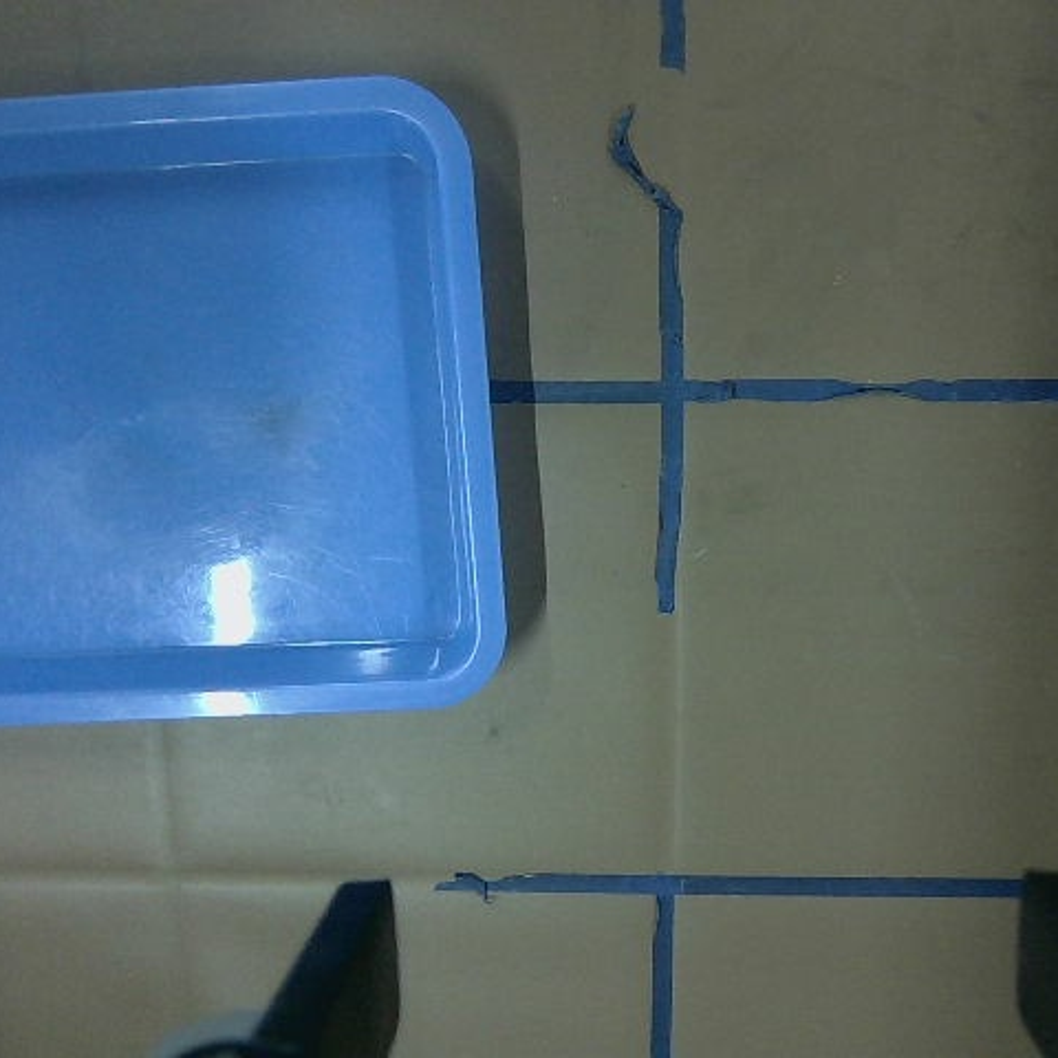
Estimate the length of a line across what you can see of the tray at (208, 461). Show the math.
Real size ~ 26.3 cm
Edge pixels: (187, 89), (212, 712)
Size in pixels = sqrt((212 - 187)**2 + (712 - 89)**2) = 624 px
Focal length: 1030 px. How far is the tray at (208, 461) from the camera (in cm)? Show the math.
Distance from the camera = focal length * real size / size in pixels = 1030 * 26.3 / 624 = 43.4 cm
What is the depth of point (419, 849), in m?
0.504
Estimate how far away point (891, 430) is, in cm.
45.8
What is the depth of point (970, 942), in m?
0.505
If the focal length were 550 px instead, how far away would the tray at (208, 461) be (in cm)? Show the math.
Distance from the camera = focal length * real size / size in pixels = 550 * 26.3 / 624 = 23.2 cm
